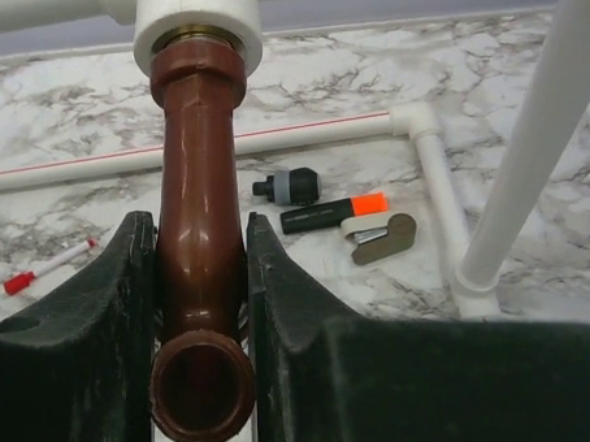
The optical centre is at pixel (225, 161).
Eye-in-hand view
Q: What would the coordinates of the dark brown faucet be in the camera's reference frame (x forward, y left, z up), in millimeters?
A: [105, 5, -44]
